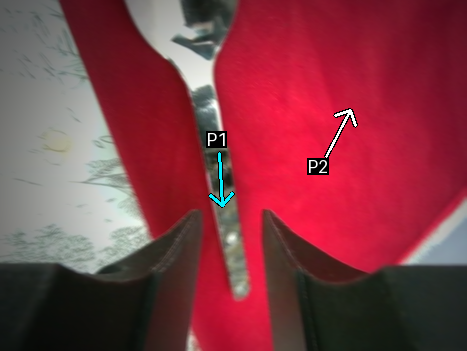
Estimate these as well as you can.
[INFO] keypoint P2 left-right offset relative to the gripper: 6.6 centimeters to the right
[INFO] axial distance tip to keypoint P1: 0.6 centimeters
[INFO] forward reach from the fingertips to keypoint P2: 4.9 centimeters
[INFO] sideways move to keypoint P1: 0.4 centimeters to the left
